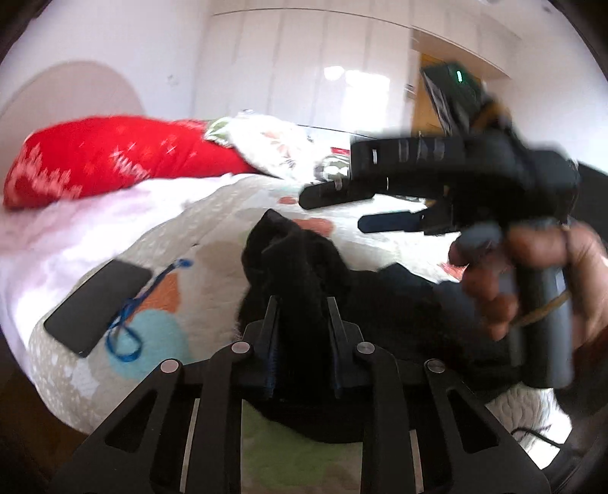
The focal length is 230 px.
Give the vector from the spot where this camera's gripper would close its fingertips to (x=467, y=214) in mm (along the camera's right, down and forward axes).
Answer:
(116, -59, 1)

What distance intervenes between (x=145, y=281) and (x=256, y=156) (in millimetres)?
587

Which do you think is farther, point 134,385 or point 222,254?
point 222,254

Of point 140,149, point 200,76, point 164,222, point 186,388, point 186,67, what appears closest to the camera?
point 186,388

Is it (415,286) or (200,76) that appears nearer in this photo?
(415,286)

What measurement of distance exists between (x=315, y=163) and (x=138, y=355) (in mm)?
864

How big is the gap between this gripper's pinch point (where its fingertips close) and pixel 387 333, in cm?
11.9

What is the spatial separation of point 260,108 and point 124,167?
1.809m

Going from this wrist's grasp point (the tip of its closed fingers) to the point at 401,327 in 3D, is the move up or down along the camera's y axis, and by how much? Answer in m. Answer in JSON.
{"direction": "down", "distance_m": 0.044}

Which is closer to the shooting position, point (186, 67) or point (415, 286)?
point (415, 286)

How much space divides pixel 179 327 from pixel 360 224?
205 millimetres

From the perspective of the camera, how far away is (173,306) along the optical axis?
0.221 m

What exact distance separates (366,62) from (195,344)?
2.441 metres

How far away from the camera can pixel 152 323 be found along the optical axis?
191 millimetres

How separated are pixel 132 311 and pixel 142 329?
3.0cm

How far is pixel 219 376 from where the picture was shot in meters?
0.062

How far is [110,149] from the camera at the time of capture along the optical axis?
0.454 metres

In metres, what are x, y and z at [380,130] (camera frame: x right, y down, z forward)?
(0.755, -1.125, 1.942)

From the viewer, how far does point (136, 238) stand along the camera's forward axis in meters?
0.327

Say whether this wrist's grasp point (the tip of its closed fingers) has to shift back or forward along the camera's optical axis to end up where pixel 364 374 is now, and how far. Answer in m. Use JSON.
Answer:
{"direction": "back", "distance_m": 0.064}

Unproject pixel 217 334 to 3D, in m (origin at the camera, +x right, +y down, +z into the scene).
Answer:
(-0.079, 0.081, 0.202)

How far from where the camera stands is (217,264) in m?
0.306

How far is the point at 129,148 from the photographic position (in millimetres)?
497

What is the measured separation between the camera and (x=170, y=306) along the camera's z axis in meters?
0.219

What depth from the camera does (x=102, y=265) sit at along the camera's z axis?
0.806 ft

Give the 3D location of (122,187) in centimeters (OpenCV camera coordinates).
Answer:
(-54.7, -18.7, 54.9)

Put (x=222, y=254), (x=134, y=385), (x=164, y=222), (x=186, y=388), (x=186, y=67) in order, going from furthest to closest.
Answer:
(x=186, y=67)
(x=164, y=222)
(x=222, y=254)
(x=134, y=385)
(x=186, y=388)
